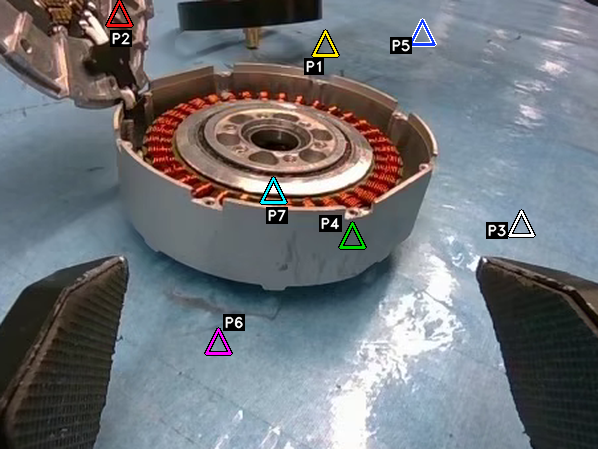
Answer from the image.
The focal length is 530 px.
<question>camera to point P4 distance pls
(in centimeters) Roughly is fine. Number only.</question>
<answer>13</answer>
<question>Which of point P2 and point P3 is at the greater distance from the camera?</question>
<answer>point P3</answer>
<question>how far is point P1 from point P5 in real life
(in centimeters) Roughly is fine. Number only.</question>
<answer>9</answer>
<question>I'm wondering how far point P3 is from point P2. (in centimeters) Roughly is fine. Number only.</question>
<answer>16</answer>
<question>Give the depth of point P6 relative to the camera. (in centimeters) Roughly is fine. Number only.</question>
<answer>13</answer>
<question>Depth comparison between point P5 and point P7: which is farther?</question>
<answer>point P5</answer>
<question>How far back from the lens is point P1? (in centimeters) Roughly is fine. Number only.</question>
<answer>33</answer>
